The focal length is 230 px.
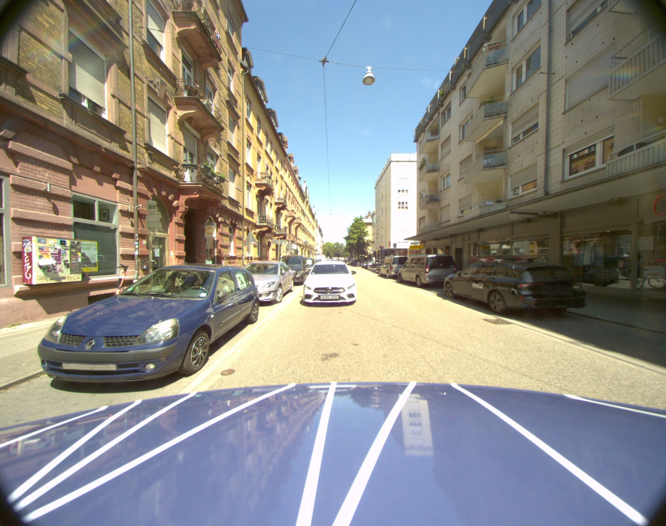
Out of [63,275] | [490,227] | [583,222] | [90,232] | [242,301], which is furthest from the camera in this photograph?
[490,227]

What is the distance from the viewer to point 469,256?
16913 millimetres

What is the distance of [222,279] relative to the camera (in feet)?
14.8

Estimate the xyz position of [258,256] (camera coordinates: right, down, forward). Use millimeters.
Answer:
(-6892, -817, 21244)

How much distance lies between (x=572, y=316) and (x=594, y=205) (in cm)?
583

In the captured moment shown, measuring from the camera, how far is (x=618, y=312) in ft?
21.9

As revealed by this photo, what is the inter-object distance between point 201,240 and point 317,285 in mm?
7362

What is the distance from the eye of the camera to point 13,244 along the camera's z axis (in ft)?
15.5

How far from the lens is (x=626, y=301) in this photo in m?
7.76

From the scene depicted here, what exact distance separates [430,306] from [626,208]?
706 centimetres

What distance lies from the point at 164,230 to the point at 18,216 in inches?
176

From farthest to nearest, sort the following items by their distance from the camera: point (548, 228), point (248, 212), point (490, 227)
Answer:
point (248, 212) → point (490, 227) → point (548, 228)

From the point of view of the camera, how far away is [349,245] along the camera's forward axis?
211 ft

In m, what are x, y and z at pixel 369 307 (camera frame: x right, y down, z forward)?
(1.20, 1.42, 8.04)

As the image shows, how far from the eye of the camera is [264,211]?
883 inches

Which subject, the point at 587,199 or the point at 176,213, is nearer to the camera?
the point at 587,199

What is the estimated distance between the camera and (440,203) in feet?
66.7

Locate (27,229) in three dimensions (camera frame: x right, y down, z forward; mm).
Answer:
(-6650, -779, 5070)

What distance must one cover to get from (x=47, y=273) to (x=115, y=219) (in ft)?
8.36

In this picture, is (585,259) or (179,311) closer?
(179,311)

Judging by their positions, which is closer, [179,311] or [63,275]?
[179,311]

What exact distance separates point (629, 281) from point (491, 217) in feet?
16.9

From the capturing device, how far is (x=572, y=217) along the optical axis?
31.1 ft
